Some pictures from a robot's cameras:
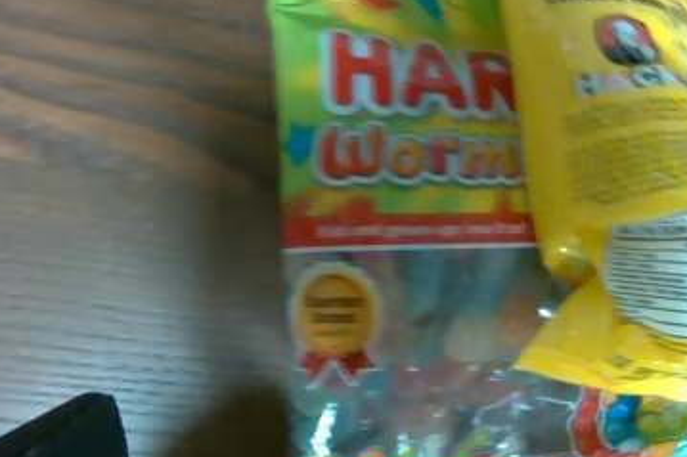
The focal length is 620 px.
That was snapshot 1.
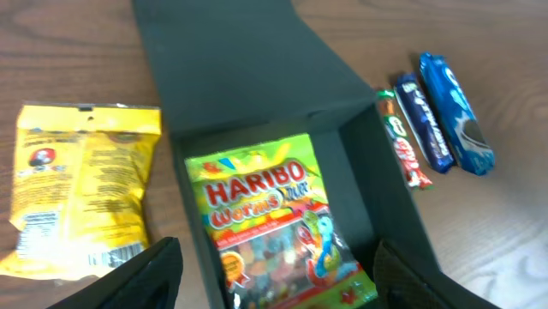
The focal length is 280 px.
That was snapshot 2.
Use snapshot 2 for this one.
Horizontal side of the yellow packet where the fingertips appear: right
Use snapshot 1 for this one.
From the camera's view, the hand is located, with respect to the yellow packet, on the left.
